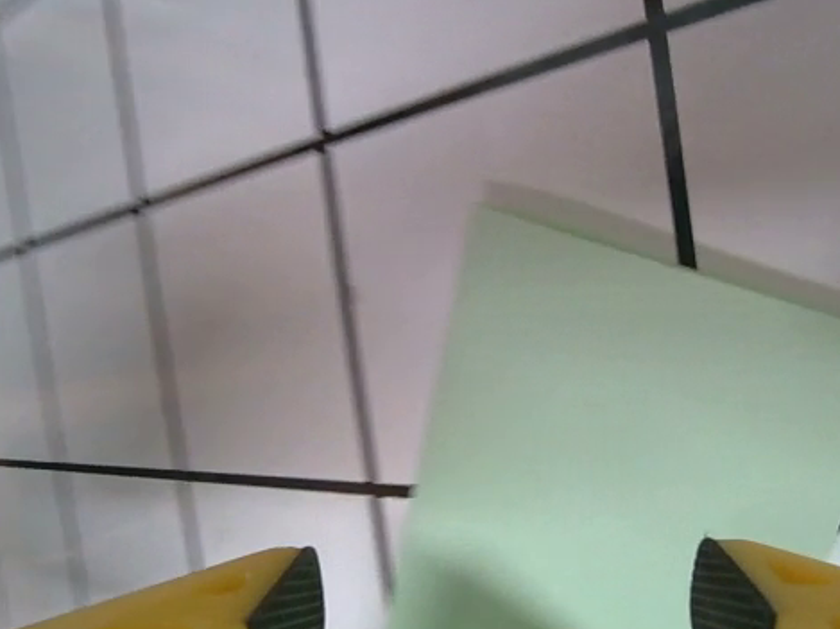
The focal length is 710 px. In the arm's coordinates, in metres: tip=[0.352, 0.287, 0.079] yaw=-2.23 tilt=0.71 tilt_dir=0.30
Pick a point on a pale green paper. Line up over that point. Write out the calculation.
Pale green paper: pixel (633, 405)
Going straight down, the gripper lands at: (693, 459)
Gap right in the picture ≈ -0.014 m
Gap up in the picture ≈ 0.011 m
Picture right, in the arm's axes = (cos(yaw), sin(yaw)) = (cos(-2.23), sin(-2.23)) = (-0.612, -0.790)
Picture up, in the arm's axes = (-sin(yaw), cos(yaw)) = (0.790, -0.612)
Move = gap right * picture right + gap up * picture up = -0.014 * (-0.612, -0.790) + 0.011 * (0.790, -0.612) = (0.017, 0.004) m
Goal = tip + move = (0.352, 0.287) + (0.017, 0.004) = (0.369, 0.291) m
Distance to move = sqrt(0.017^2 + 0.004^2) = 0.017 m
Lined up to begin with (within 0.02 m)? 0.017 < 0.02, so yes
